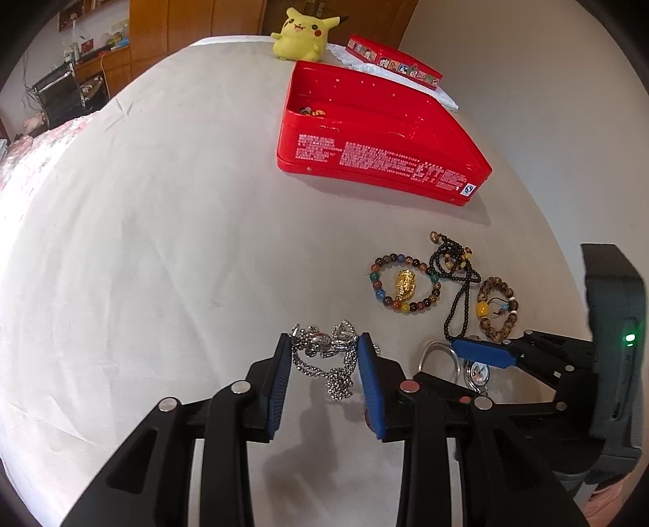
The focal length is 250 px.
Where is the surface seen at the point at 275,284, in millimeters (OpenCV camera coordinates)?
(-36, 7, 181)

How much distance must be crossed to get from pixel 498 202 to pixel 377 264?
303 mm

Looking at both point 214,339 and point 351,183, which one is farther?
point 351,183

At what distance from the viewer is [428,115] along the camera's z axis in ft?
1.164

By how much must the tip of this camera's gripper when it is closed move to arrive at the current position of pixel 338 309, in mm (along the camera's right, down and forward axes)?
(11, -9, 53)

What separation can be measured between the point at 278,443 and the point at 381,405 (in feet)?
0.330

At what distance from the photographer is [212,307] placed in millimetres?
161

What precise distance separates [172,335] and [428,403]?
0.158 meters

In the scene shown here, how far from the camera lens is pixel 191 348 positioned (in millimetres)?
144

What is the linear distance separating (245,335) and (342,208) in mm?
145

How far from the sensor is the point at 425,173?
241 millimetres

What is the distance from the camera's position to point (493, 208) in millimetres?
318

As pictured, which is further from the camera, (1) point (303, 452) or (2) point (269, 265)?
(2) point (269, 265)

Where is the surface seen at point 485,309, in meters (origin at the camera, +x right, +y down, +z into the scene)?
(0.158, 0.034, 0.205)

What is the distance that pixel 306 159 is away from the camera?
22.5cm

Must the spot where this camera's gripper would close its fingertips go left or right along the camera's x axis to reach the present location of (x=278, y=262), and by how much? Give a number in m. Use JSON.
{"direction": "left", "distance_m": 0.035}

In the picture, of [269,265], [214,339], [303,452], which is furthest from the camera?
[269,265]

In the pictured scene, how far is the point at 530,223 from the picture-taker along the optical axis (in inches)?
13.92

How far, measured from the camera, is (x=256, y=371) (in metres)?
0.087

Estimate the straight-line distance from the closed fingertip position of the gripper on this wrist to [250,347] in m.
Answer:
0.057

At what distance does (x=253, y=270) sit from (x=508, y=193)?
485 mm

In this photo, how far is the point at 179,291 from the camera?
159 mm

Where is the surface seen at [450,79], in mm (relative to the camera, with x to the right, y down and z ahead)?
(882, -1372, 1161)

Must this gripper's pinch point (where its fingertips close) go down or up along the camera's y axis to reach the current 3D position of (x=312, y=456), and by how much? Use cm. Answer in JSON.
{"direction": "down", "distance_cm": 8.3}

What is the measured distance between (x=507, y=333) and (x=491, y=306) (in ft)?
0.118

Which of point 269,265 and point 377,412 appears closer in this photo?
point 377,412

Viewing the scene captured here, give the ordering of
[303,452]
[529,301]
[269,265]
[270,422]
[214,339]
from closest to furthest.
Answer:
1. [270,422]
2. [303,452]
3. [214,339]
4. [269,265]
5. [529,301]
